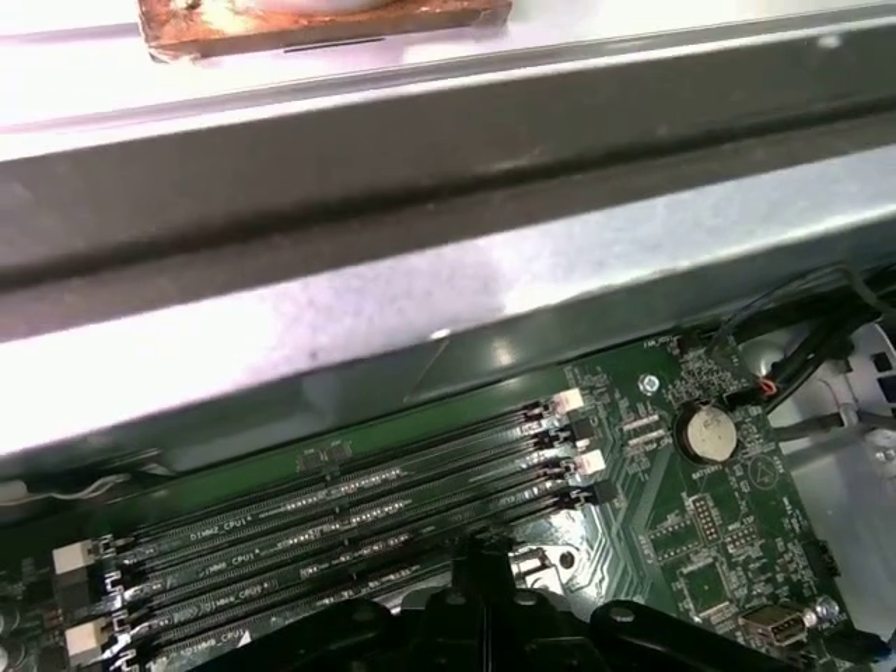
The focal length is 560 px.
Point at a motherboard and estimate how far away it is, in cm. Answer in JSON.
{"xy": [221, 563], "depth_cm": 16.6}
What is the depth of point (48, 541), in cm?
16.0
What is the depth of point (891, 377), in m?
0.228
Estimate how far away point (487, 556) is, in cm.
13.5
